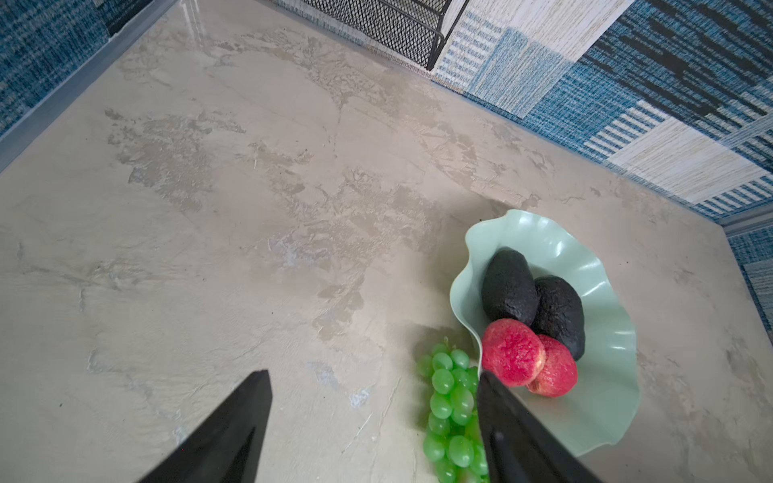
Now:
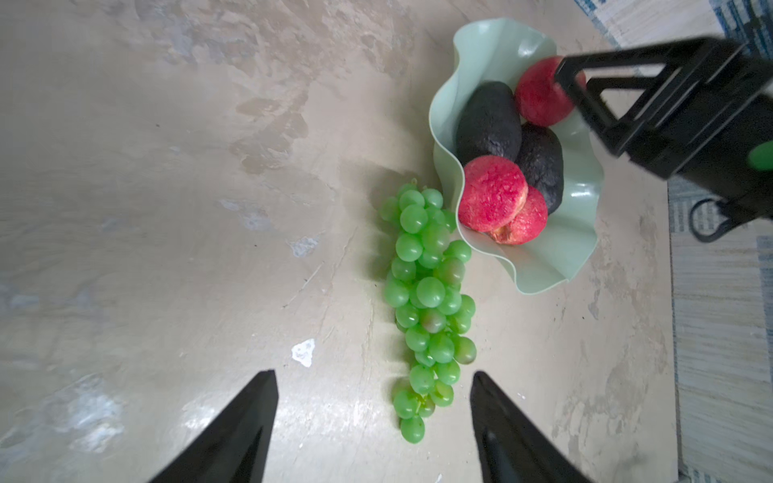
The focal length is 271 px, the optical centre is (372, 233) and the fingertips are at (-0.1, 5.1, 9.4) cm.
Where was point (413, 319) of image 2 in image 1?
[450, 474]
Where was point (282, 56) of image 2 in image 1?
[348, 254]
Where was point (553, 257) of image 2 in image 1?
[595, 412]
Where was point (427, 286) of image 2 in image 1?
[457, 445]
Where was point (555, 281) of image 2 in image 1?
[595, 444]
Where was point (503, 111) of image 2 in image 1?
[516, 278]
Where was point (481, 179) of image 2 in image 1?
[500, 345]
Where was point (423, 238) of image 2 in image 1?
[451, 399]
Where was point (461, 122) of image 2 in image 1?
[484, 284]
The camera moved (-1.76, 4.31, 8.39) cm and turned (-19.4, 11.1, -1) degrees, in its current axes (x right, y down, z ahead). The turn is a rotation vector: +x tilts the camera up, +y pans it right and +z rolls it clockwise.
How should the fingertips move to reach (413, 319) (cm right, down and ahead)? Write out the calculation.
Same point in image 1: (450, 474)
Lens distortion: small, but non-square pixels can throw off triangulation
Estimated depth ≈ 19.9 cm
Right of the camera ≈ 3.0 cm
Down from the camera ≈ 5.9 cm
From the fingertips = (right, down, depth) - fingertips = (3.0, 5.9, 19.9) - (-0.1, 5.1, 9.4) = (3.1, 0.8, 10.5) cm
Between the fingers? no
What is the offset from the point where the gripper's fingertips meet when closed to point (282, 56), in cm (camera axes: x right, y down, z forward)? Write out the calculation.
Same point in image 1: (348, 254)
Lens distortion: small, but non-square pixels can throw off triangulation
Estimated depth ≈ 20.2 cm
Right of the camera ≈ -6.7 cm
Down from the camera ≈ -12.3 cm
From the fingertips = (right, down, depth) - fingertips = (-6.7, -12.3, 20.2) - (-0.1, 5.1, 9.4) = (-6.6, -17.4, 10.8) cm
Between the fingers? no
